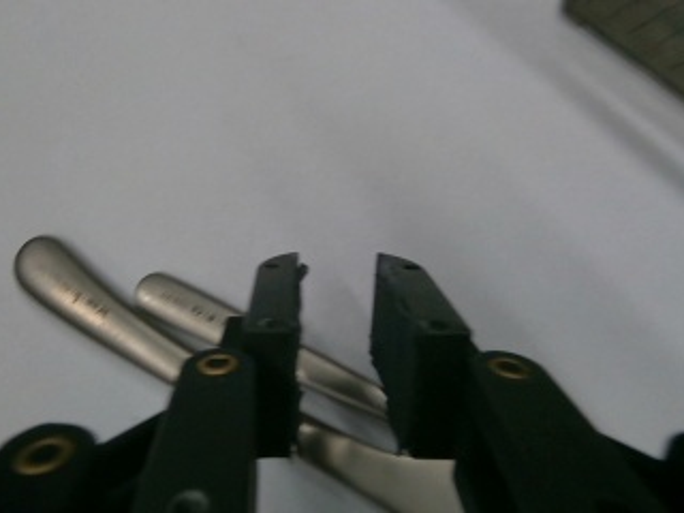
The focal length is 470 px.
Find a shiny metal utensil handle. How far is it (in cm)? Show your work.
Position in the image: (56, 278)
Opposite edges: (83, 330), (113, 295)
Size in the image = sqrt((113 - 83)**2 + (330 - 295)**2) = 46 px
True size ~ 1.3 cm
Depth = focal length * true size / size in the image = 470 * 1.3 / 46 = 13.3 cm
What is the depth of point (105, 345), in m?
0.132
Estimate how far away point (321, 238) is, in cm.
14.8
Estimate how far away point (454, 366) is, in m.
0.071
